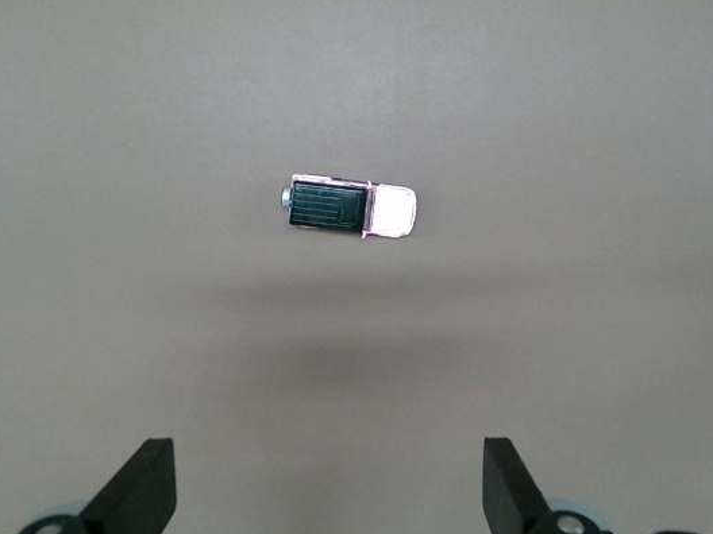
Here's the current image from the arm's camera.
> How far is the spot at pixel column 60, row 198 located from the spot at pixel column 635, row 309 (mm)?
About 617 mm
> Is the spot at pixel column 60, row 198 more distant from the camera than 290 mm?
Yes
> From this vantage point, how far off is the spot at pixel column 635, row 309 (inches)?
About 21.8 in
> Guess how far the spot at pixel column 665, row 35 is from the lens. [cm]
About 50.0 cm
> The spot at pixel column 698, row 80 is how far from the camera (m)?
About 0.507 m
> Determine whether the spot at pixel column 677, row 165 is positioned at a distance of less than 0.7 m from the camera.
Yes
